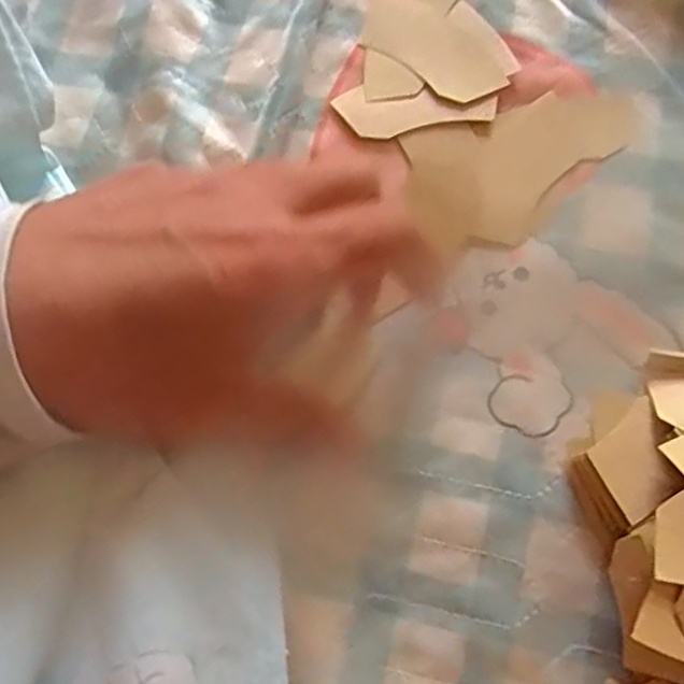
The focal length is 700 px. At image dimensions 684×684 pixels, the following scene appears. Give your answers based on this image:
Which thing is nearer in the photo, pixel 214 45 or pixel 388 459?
pixel 388 459

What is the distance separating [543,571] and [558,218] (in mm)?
121

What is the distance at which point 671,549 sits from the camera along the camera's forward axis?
7.60 inches

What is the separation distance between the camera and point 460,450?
0.232 m

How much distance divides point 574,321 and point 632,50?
4.35 inches

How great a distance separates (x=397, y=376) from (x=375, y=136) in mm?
91

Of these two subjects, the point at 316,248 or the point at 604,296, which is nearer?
the point at 316,248

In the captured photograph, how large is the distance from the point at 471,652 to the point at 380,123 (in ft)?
0.608

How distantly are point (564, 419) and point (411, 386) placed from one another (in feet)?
0.169

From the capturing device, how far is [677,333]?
0.775ft

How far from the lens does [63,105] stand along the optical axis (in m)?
0.271

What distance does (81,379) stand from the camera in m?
0.173

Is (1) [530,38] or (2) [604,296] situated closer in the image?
(2) [604,296]

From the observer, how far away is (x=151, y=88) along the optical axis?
260 mm

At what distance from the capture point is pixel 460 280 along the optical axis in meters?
0.247

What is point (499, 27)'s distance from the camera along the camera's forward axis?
26.8 cm

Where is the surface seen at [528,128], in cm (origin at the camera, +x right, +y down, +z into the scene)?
(6.9, -7.9, 25.9)

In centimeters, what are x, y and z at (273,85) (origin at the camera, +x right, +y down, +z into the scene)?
(-2.6, -9.7, 26.4)

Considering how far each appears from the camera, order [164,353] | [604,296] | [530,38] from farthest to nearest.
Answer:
[530,38], [604,296], [164,353]

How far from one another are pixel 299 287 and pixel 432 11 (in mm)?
146

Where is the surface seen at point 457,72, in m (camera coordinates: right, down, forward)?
(0.043, -0.101, 0.262)

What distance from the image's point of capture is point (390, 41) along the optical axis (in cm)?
26.8

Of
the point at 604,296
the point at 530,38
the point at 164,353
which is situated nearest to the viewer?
the point at 164,353
